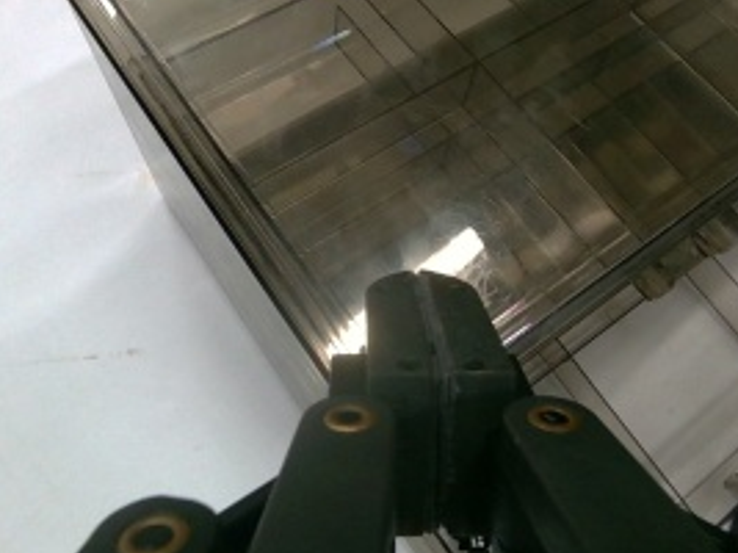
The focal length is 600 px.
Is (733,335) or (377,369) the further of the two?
(733,335)

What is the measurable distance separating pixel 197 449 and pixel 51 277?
85 mm

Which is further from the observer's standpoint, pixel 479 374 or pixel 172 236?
pixel 172 236

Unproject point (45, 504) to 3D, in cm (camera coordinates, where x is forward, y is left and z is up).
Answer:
(19.0, 10.5, -7.4)

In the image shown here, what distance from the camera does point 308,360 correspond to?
0.097 meters

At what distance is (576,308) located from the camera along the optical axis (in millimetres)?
123

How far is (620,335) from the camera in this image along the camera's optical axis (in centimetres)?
23.2

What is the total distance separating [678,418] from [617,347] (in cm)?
3.3

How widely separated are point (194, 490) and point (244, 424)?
0.027m

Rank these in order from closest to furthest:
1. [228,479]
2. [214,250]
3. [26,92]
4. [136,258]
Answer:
[214,250] < [228,479] < [136,258] < [26,92]

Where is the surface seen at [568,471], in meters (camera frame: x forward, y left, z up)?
(0.063, -0.021, -0.021)

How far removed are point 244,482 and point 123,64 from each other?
0.134 metres

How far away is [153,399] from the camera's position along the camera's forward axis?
0.205 m

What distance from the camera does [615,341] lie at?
0.230 meters

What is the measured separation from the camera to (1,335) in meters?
0.209

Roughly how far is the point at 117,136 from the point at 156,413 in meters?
0.115

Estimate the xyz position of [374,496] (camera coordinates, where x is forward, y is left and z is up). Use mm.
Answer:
(60, -1, -22)

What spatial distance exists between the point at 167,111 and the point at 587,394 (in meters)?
0.174

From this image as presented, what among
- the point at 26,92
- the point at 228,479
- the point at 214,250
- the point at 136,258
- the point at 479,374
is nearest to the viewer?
the point at 479,374

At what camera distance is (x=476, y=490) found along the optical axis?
0.267 feet

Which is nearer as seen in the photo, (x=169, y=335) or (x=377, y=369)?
(x=377, y=369)

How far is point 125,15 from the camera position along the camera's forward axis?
0.474ft

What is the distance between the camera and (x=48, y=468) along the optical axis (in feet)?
0.637
